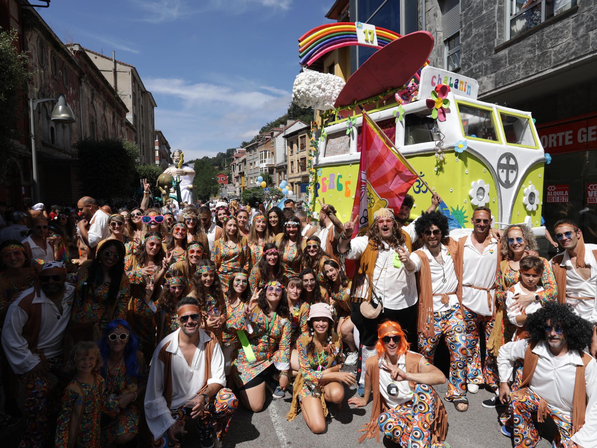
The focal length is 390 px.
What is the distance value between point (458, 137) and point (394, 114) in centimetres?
118

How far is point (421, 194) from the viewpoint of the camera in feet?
17.8

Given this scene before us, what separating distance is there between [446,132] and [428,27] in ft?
23.6

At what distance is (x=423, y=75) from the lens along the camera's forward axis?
537 cm

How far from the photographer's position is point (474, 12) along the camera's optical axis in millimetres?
9059

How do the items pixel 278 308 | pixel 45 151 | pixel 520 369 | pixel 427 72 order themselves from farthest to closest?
1. pixel 45 151
2. pixel 427 72
3. pixel 278 308
4. pixel 520 369

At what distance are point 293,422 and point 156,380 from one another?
4.29 ft

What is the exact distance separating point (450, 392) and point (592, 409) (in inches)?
50.4

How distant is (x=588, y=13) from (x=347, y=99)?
172 inches

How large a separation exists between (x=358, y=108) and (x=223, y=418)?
5.30m

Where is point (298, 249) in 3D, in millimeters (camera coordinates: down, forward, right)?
(332, 5137, 0)

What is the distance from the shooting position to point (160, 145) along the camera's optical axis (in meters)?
76.6

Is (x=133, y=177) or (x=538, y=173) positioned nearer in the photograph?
(x=538, y=173)

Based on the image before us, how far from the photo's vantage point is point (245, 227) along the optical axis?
616 centimetres

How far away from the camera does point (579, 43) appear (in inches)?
264

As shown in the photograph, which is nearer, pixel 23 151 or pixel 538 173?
pixel 538 173

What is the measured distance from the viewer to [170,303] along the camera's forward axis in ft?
13.6

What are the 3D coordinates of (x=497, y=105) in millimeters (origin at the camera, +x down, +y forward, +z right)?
(-1784, 5776, 2998)

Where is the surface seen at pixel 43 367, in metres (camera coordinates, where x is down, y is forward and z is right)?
(1.12, 3.14, -2.00)

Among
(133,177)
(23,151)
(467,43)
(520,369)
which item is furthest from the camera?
(133,177)

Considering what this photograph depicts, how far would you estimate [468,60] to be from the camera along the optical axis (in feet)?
30.9

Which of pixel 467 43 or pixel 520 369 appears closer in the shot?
pixel 520 369

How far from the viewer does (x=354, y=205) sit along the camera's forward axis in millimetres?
4852
